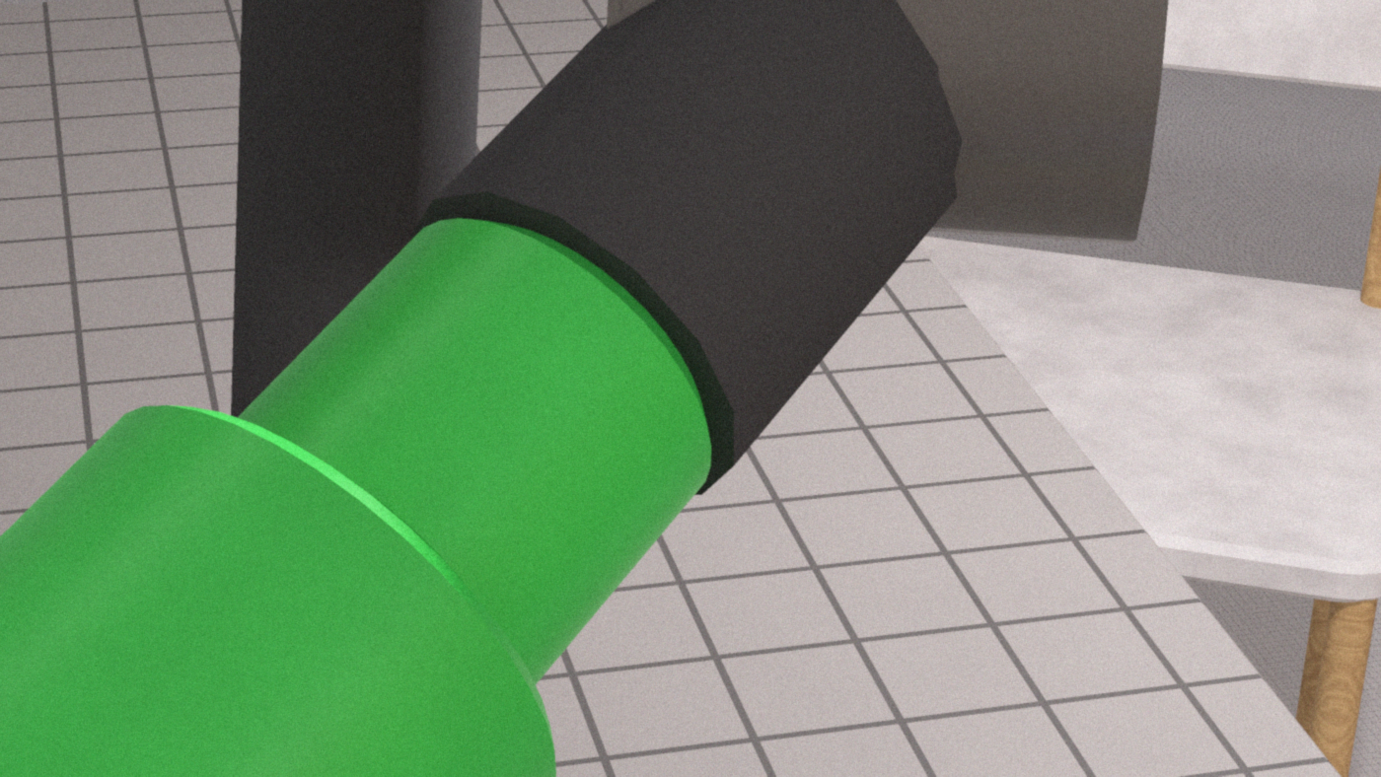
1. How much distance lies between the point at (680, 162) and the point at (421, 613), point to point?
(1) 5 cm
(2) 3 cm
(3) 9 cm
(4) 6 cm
4
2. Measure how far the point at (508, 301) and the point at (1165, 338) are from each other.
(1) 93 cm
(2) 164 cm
2
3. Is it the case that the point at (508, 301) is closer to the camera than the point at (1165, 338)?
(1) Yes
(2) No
1
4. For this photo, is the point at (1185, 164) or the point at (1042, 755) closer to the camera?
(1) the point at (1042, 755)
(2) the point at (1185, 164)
1
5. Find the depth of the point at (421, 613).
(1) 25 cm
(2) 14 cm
1
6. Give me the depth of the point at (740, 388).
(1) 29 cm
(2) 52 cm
1
